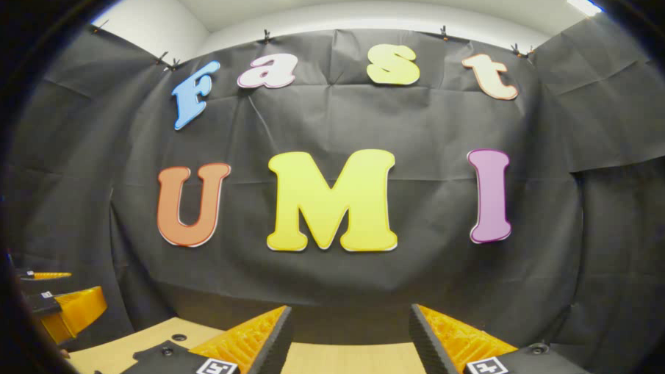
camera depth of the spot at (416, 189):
0.69m
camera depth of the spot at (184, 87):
0.70m
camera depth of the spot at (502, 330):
0.54m
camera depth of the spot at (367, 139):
0.73m
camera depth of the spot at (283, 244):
0.65m
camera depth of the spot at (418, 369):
0.43m
